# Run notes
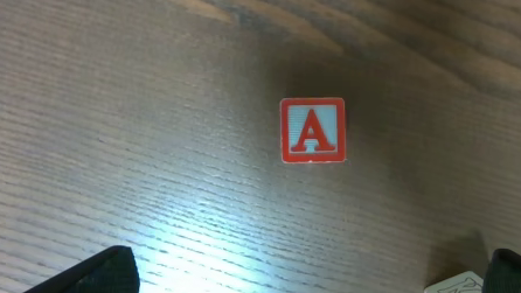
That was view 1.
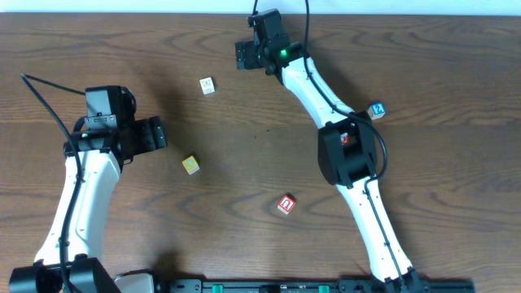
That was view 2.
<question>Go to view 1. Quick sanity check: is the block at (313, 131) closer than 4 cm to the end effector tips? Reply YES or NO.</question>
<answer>NO</answer>
